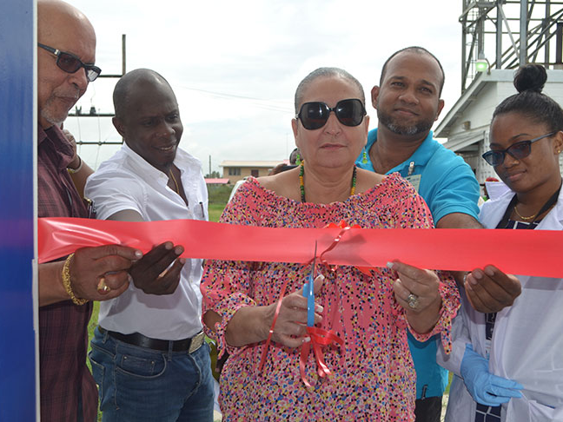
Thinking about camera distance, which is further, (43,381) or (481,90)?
(481,90)

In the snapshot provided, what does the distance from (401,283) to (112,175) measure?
1842 mm

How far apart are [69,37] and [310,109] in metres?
1.22

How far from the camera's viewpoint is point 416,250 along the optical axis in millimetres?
1877

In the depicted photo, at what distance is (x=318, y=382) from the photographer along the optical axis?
5.86 feet

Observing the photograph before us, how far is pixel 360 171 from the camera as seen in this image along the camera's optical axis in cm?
213

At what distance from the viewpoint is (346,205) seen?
78.0 inches

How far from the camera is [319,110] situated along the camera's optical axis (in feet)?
6.44

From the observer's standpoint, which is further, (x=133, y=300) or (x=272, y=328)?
(x=133, y=300)

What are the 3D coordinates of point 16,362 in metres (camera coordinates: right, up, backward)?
(-0.79, -0.46, -1.41)

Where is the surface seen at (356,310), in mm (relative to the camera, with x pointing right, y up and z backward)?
(300, -397, -1854)

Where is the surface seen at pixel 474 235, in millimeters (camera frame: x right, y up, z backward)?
(799, -102, -1917)

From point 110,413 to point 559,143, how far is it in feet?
9.46

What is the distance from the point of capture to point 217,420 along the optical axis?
4701 mm

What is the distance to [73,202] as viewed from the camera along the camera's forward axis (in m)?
2.22

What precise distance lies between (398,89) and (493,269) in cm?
136

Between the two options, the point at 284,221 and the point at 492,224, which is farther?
the point at 492,224

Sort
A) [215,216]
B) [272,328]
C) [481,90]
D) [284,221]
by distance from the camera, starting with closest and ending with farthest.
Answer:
[272,328]
[284,221]
[481,90]
[215,216]

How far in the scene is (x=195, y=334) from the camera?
2884 mm

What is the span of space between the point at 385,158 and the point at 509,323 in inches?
47.5

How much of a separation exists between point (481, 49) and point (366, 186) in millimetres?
22438

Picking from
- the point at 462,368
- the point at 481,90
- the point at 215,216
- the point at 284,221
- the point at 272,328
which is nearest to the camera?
the point at 272,328

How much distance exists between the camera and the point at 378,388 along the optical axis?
1.78 m
